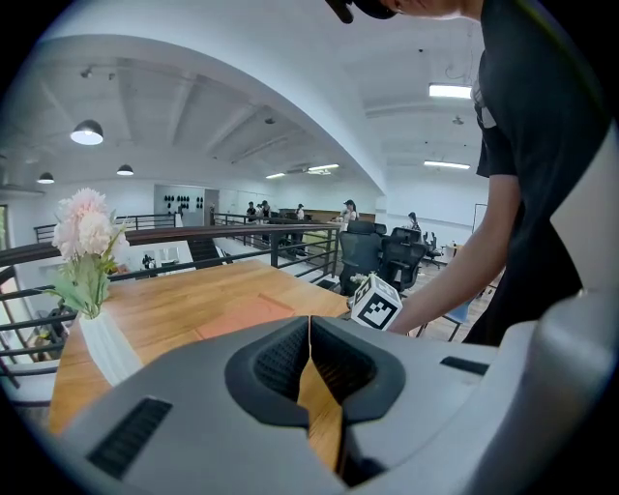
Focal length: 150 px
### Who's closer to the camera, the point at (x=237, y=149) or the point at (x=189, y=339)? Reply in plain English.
The point at (x=189, y=339) is nearer.

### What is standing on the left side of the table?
A white vase of pale pink flowers

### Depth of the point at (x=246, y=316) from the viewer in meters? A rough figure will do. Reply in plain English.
The point at (x=246, y=316) sits about 0.4 m away.

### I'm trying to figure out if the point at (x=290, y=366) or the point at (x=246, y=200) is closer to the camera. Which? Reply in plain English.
the point at (x=290, y=366)

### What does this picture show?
A wide-angle view past a gripper shows a wooden table with a vase of flowers, a person in dark clothes standing beside it, and a large white room with railings and other people behind.

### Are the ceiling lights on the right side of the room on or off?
On

